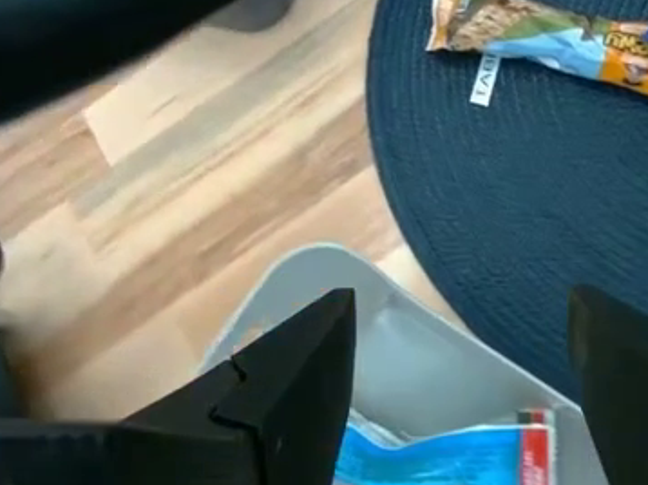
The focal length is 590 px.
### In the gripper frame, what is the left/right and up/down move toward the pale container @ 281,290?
Left by 5.7cm, down by 4.2cm.

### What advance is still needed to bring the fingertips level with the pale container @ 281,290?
9.2cm.

